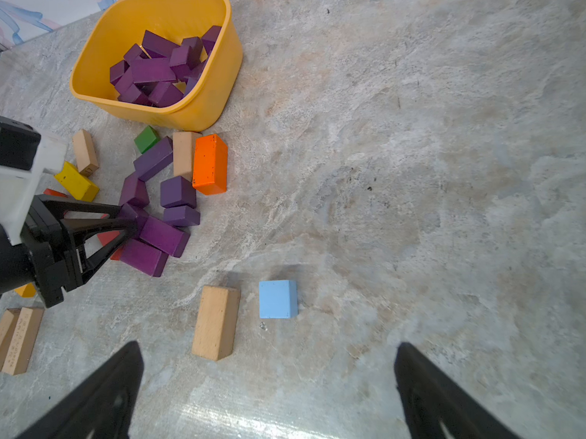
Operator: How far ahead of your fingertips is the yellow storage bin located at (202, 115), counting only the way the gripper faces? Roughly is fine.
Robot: 0.29 m
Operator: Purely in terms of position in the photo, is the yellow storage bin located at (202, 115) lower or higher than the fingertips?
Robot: higher
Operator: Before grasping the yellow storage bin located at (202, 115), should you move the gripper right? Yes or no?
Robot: no
